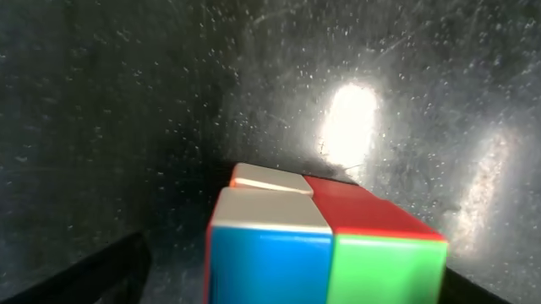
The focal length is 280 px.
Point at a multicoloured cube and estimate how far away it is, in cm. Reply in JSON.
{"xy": [314, 243], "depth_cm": 5.6}
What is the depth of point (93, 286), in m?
0.074
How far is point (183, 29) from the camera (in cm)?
9.7
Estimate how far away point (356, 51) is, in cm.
10.2
